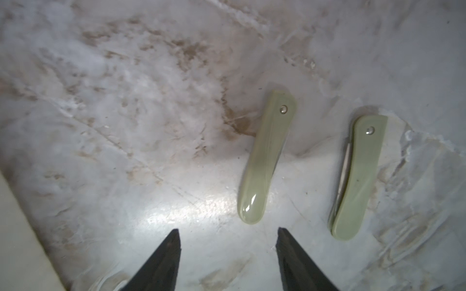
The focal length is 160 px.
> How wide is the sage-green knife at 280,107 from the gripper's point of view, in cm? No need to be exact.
About 2 cm.
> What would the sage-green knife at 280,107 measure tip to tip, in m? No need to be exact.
About 0.10 m.
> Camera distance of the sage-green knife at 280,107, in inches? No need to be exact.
About 5 in.
